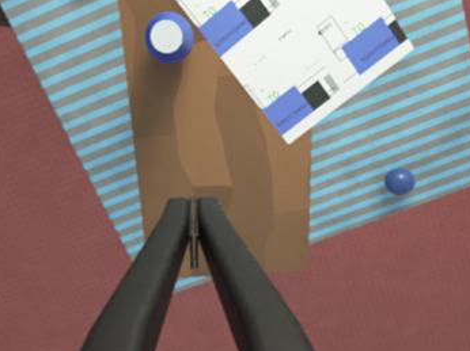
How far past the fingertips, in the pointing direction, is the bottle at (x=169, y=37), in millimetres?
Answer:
233 mm
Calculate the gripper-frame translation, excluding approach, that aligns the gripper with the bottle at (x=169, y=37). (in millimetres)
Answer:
21 mm left and 73 mm up
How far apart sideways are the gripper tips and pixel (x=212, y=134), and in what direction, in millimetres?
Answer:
31 mm right
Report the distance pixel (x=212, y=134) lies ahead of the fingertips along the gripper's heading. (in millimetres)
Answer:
372 mm
